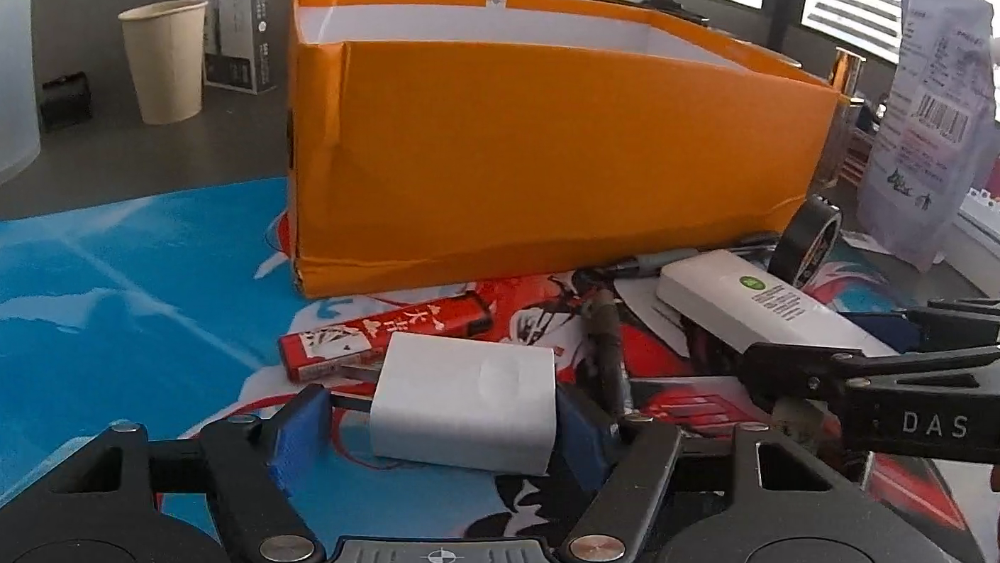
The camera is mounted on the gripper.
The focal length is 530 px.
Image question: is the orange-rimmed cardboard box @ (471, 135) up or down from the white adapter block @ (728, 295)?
up
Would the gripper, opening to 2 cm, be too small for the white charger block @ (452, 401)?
yes
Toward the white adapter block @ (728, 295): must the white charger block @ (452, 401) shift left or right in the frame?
right
